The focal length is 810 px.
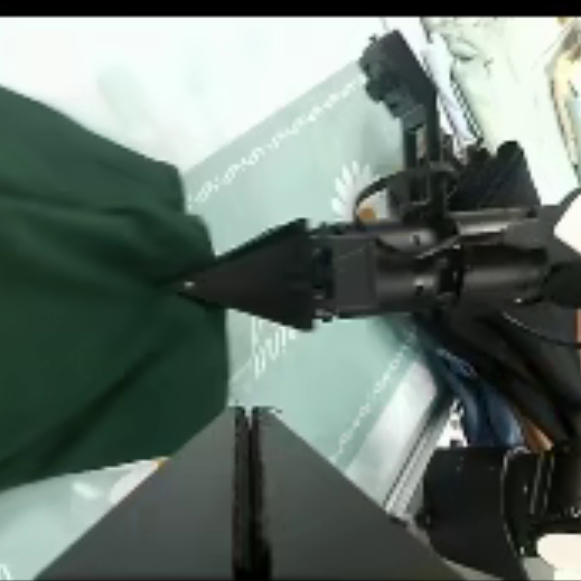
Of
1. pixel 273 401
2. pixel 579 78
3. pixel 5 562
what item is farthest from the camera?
pixel 579 78

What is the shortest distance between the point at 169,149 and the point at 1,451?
0.230m

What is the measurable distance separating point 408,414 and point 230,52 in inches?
13.55

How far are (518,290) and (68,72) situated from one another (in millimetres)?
283

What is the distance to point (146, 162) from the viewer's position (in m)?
0.490

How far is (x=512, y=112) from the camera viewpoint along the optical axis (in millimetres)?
1047

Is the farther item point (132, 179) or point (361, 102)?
point (361, 102)

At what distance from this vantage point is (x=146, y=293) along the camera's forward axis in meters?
0.469

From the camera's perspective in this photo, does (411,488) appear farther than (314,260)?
Yes

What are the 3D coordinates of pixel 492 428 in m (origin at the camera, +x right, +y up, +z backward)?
(0.197, -0.135, -0.795)

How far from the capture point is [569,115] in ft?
4.102

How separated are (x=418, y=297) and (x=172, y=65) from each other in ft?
0.746

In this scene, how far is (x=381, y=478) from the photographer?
2.176ft

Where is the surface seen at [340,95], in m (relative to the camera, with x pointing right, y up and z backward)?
(0.044, 0.171, -0.716)

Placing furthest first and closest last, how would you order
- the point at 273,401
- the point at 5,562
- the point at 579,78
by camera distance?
the point at 579,78
the point at 273,401
the point at 5,562

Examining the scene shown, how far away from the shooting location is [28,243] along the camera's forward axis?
406 mm

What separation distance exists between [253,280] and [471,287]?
0.122 metres

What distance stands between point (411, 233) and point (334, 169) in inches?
9.79

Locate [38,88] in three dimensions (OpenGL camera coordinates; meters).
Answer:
(-0.137, 0.110, -0.436)

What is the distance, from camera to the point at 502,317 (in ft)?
2.410

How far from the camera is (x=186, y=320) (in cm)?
49.2

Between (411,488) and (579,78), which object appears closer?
(411,488)

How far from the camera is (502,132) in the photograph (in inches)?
39.26
